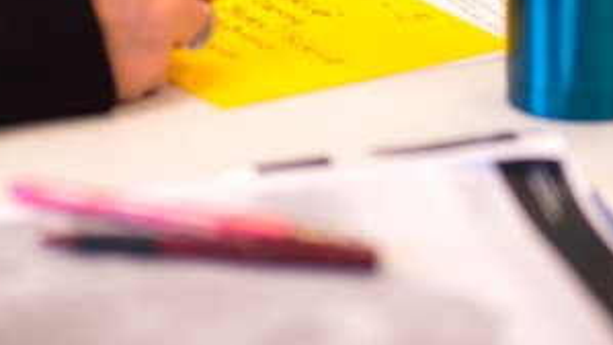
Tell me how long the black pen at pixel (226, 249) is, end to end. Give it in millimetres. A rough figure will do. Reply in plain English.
Best guess, 131 millimeters.

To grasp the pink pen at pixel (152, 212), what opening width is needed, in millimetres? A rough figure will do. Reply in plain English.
My estimate is 12 millimeters.

